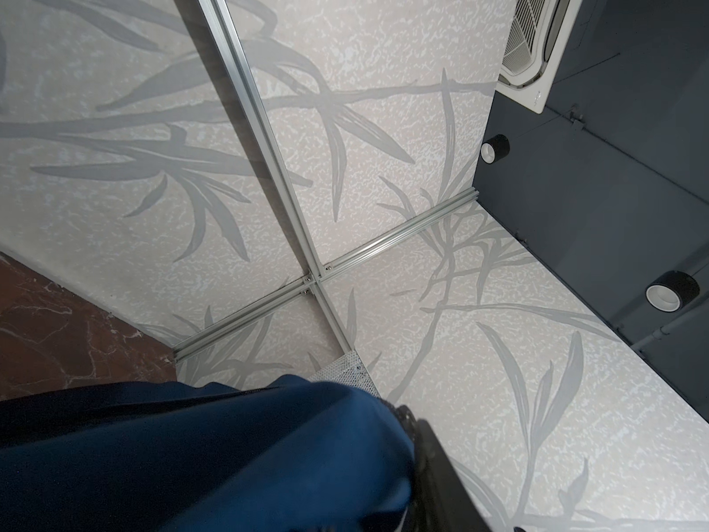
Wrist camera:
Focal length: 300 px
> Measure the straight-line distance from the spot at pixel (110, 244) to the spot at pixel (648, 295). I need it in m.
2.315 meters.
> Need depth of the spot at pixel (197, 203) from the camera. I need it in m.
0.569 meters.
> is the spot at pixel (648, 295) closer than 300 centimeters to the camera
Yep.
